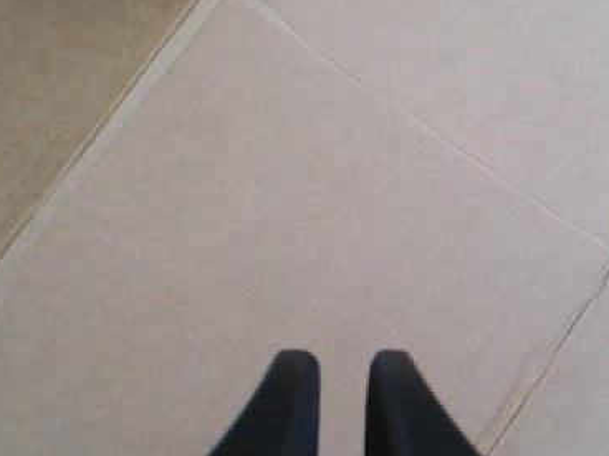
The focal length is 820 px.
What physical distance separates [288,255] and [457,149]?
0.07 metres

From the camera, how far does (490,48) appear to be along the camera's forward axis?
1.013ft

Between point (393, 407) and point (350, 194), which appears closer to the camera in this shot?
point (393, 407)

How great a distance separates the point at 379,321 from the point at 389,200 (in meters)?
0.04

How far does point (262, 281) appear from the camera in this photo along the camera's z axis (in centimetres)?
30.1

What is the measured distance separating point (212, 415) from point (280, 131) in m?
0.11

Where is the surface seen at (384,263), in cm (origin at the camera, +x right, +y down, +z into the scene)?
(3.0, 1.3, 30.0)

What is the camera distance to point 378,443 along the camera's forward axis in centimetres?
9.9

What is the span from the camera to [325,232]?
0.30m

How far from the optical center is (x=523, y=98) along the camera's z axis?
30.5 cm

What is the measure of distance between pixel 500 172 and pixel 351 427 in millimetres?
108

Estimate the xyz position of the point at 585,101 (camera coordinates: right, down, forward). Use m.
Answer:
(0.105, -0.047, 0.302)

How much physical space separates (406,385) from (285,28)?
0.758 feet

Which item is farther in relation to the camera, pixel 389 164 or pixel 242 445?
pixel 389 164

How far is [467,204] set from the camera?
0.30 m

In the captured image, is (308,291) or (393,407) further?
(308,291)

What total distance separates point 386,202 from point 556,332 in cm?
7.7

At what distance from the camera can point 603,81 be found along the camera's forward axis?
30.2 centimetres

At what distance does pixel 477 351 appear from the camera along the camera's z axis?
29.3 centimetres

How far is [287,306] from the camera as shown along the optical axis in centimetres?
29.9

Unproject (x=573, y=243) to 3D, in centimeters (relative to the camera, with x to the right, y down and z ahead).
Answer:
(9.8, 0.6, 29.5)
